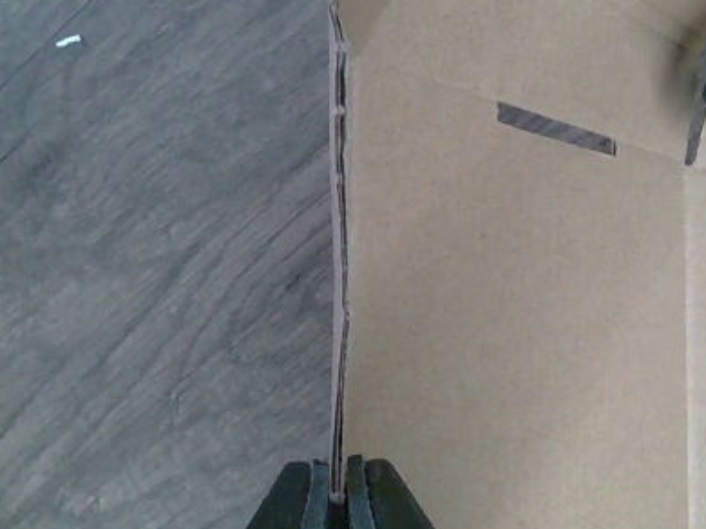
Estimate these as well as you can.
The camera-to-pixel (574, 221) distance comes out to 17.5 cm.
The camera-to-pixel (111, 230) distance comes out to 32.3 cm.
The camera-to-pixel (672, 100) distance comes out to 19.5 cm.
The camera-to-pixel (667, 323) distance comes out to 19.3 cm.
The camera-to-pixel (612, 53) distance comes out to 17.9 cm.
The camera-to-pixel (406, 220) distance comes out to 14.8 cm.
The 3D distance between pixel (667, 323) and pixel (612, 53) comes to 7.3 cm.
